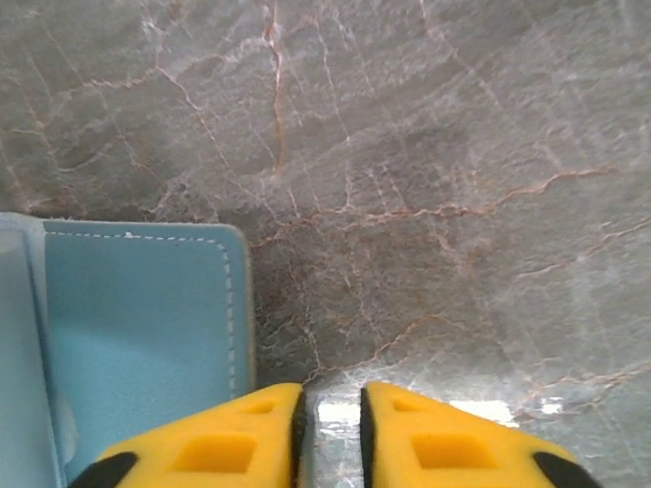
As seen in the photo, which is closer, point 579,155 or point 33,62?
point 579,155

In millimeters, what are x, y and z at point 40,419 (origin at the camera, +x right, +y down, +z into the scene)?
(-77, 48, 125)

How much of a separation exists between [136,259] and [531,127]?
0.347 ft

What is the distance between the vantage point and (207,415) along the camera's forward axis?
0.250ft

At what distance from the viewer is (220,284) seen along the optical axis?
0.383 feet

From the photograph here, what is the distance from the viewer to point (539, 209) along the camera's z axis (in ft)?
0.36

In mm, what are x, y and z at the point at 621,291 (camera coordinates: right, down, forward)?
(72, 12, 110)

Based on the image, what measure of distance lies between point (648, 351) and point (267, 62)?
0.12m

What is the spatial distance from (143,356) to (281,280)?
1.68 inches

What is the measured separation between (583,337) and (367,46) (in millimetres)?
91

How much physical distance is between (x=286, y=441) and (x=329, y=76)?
0.09 metres

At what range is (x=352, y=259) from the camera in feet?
0.40

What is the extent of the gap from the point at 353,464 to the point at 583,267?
0.08 metres

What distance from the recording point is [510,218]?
11.2 centimetres

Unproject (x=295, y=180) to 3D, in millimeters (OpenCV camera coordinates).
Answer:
(-8, -17, 120)

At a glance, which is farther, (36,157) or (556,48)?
(36,157)

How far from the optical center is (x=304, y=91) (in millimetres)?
116

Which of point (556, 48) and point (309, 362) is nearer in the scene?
point (556, 48)

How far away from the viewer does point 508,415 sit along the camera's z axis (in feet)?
0.39

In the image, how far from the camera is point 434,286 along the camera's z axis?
11.8 cm

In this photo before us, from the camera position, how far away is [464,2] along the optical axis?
0.11 metres
